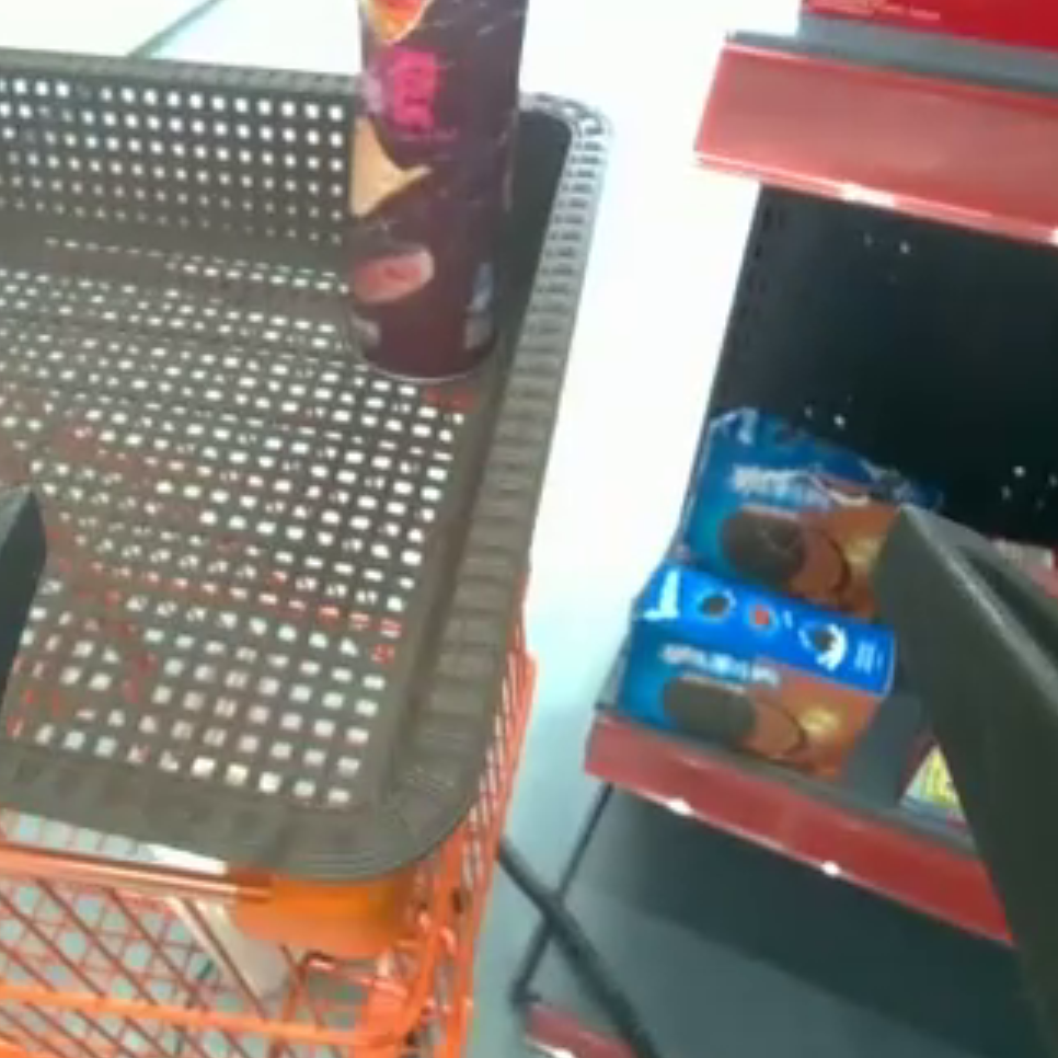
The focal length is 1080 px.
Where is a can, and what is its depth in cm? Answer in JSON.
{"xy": [435, 119], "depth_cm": 35.6}
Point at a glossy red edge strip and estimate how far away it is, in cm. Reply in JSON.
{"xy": [829, 836], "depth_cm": 65.6}
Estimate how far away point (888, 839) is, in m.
0.64
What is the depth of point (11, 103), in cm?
50.2
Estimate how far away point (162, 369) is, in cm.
46.7
